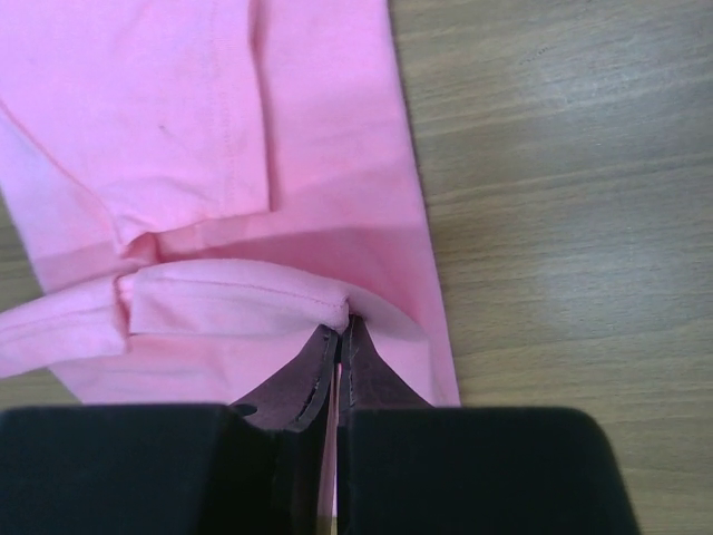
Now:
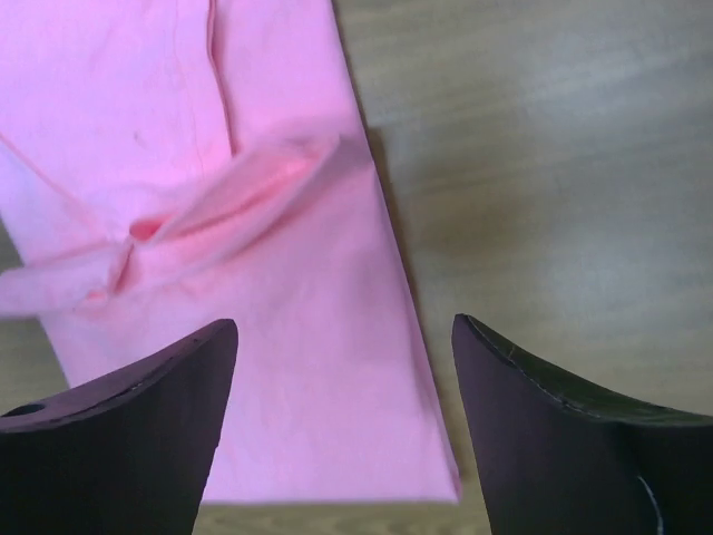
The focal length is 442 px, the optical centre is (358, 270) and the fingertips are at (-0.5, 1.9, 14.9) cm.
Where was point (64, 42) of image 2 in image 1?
[85, 18]
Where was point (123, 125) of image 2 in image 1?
[147, 114]
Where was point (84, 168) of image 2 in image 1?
[100, 157]
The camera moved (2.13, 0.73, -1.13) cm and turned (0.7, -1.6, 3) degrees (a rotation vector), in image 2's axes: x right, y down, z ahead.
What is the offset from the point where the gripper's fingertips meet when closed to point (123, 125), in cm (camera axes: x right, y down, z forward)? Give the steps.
Same point in image 1: (147, 114)
Lens distortion: small
Without the rotation = (147, 114) rotated by (-0.7, 1.6, -3) degrees = (155, 133)
Shift in x = 155 − 123 = 32 px
Pixels from centre = 155 − 358 = -203 px
Depth = (focal length × move right − pixels from centre × move ahead) / shift = (442 × 2.13 − (-203) × (-1.13)) / 32 = (941.46 − 229.39) / 32 = 712.07 / 32 = 22.3 cm
Right of the camera ≈ -12.1 cm
Down from the camera ≈ -7.4 cm
From the fingertips = (right, down, depth) − fingertips = (-12.1, -7.4, 22.3) − (-0.5, 1.9, 14.9) = (-11.6, -9.3, 7.4) cm
If I closed now, would that point be between the fingertips? no
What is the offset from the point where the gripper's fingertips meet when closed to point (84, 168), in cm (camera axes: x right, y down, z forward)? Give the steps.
Same point in image 1: (100, 157)
Lens distortion: small
Without the rotation = (100, 157) rotated by (-0.7, 1.6, -3) degrees = (112, 178)
Shift in x = 112 − 84 = 28 px
Pixels from centre = 112 − 358 = -246 px
Depth = (focal length × move right − pixels from centre × move ahead) / shift = (442 × 2.13 − (-246) × (-1.13)) / 28 = (941.46 − 277.98) / 28 = 663.48 / 28 = 23.7 cm
Right of the camera ≈ -14.9 cm
Down from the camera ≈ -5.5 cm
From the fingertips = (right, down, depth) − fingertips = (-14.9, -5.5, 23.7) − (-0.5, 1.9, 14.9) = (-14.4, -7.4, 8.8) cm
If I closed now, would that point be between the fingertips? no
